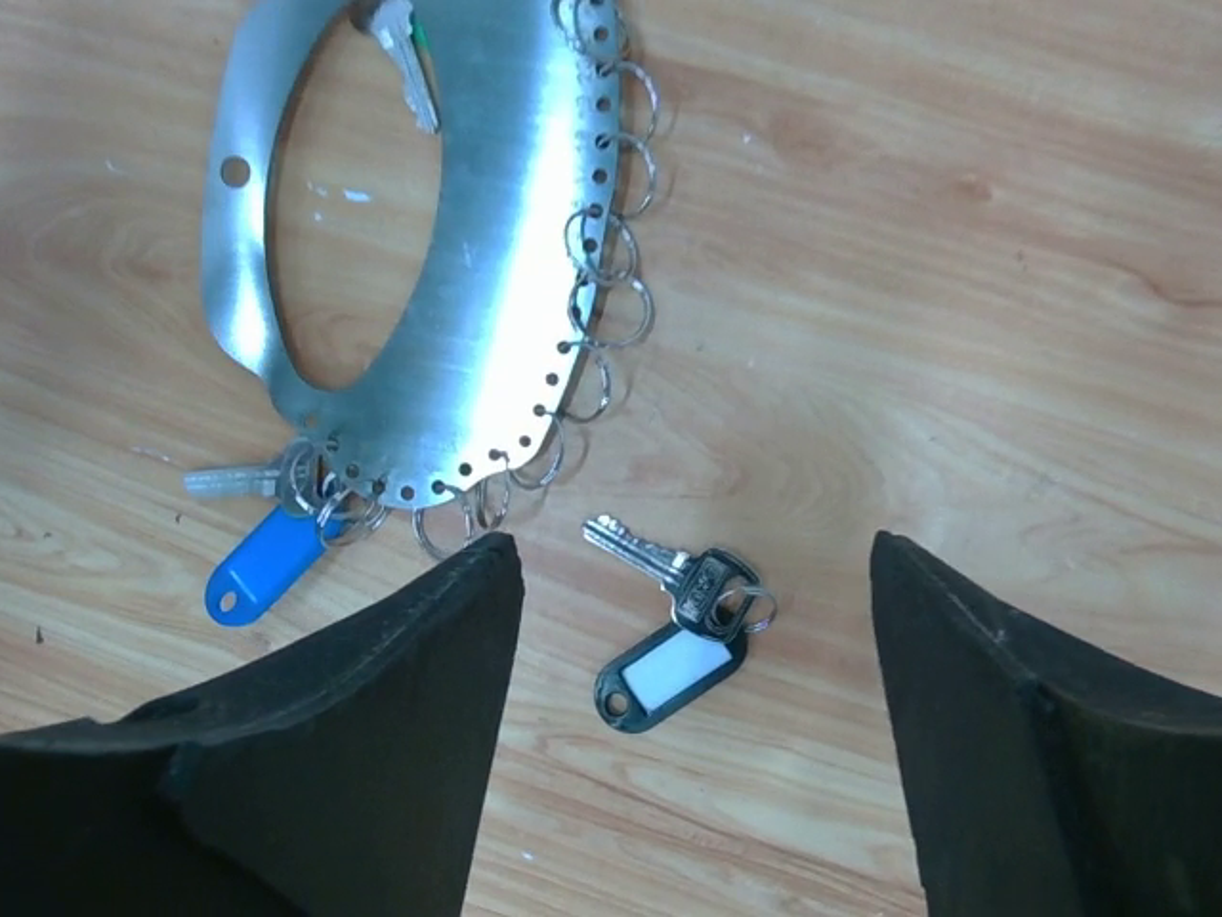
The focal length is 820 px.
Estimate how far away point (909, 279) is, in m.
0.23
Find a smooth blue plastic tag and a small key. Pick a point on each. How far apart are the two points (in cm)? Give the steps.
Smooth blue plastic tag: at (270, 558), depth ~ 23.6 cm
Small key: at (692, 574), depth ~ 23.1 cm
Gap in the image plane ~ 12.2 cm
Depth gap = 23.6 - 23.1 = 0.5 cm
Total distance = sqrt(gap in the image plane**2 + depth gap**2) = sqrt(12.2**2 + 0.5**2) = 12.2 cm
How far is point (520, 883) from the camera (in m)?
0.24
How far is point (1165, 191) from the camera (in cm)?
21.7
